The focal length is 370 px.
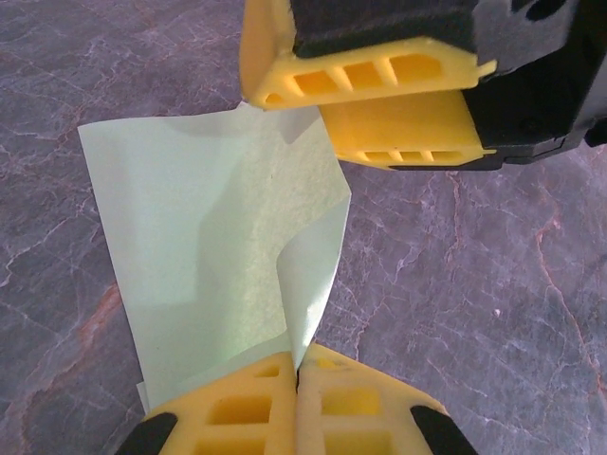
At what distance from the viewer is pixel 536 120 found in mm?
106

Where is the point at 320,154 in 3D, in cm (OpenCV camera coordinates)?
(0.7, -2.6, 13.0)

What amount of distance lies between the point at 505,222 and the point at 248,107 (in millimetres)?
160

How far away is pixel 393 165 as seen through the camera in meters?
0.139

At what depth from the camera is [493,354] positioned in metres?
0.168

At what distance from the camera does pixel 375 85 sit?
0.080 meters

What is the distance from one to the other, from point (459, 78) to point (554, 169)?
25.2cm

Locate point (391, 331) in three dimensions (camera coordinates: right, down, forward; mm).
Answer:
(38, 43, 154)

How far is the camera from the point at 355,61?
7.1 centimetres

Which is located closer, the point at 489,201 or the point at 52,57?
the point at 52,57

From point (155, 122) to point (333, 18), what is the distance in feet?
0.370

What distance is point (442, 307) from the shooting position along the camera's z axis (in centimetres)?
17.0

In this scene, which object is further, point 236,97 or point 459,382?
point 236,97

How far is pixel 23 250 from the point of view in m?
0.117

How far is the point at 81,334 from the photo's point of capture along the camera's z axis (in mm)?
112

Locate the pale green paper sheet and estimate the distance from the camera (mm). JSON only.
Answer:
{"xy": [219, 266], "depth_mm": 139}

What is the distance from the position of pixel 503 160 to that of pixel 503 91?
21 mm

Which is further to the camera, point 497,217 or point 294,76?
point 497,217
